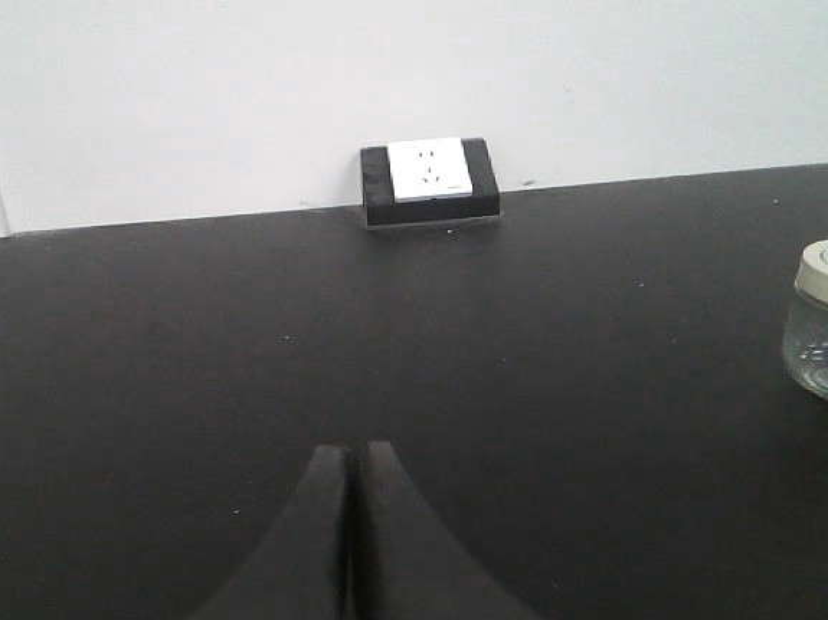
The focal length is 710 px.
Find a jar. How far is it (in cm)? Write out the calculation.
Pixel: (804, 351)
Edges: (804, 251), (804, 386)
Span in the image = 386 − 251 = 135 px
Actual span ≈ 7.9 cm
Depth = focal length × actual span / span in the image = 710 × 7.9 / 135 = 41.5 cm
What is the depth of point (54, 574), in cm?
33.8
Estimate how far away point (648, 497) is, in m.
0.361
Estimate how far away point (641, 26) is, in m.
0.791
